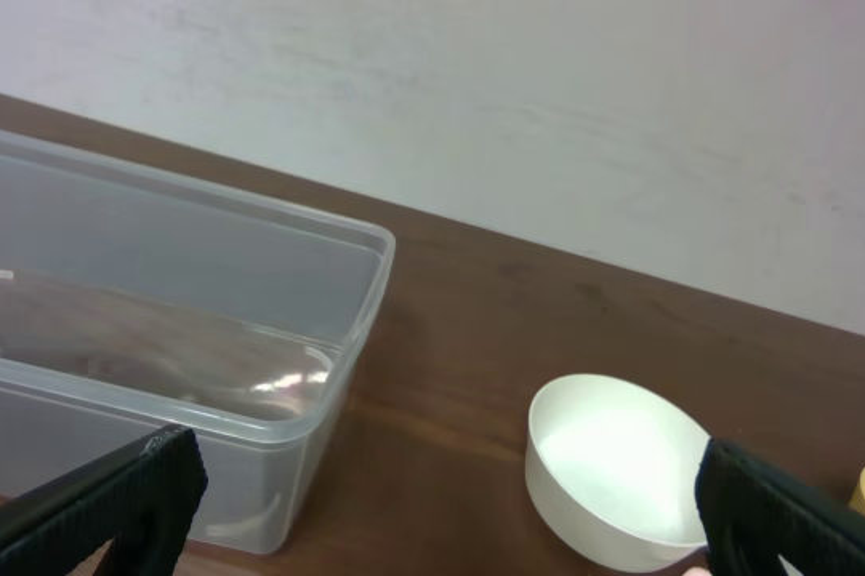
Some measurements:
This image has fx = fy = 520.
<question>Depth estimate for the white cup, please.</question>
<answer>The camera depth at the white cup is 348 millimeters.</answer>
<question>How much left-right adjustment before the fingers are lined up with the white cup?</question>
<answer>The horizontal offset in the image from the tool tip to the white cup is 115 millimeters right.</answer>
